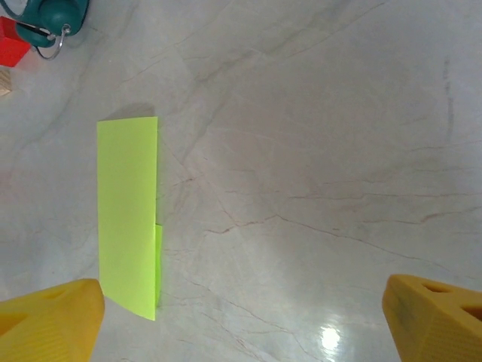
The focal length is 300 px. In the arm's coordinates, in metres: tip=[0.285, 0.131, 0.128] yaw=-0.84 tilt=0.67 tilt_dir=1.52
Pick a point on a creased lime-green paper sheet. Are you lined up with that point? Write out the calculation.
Creased lime-green paper sheet: pixel (129, 233)
Spot straight below the gripper: (329, 233)
Gap right in the image ≈ -0.199 m
Gap up in the image ≈ -0.017 m
Image right, in the arm's axes = (cos(yaw), sin(yaw)) = (cos(-0.84), sin(-0.84)) = (0.667, -0.745)
Image up, in the arm's axes = (-sin(yaw), cos(yaw)) = (0.745, 0.667)
Move = gap right * image right + gap up * image up = -0.199 * (0.667, -0.745) + (-0.017) * (0.745, 0.667) = (-0.145, 0.137) m
Target = tip + move = (0.285, 0.131) + (-0.145, 0.137) = (0.140, 0.268) m
Distance to move = sqrt((-0.145)^2 + 0.137^2) = 0.199 m
Lined up (within 0.02 m)? 0.199 >= 0.02, so no
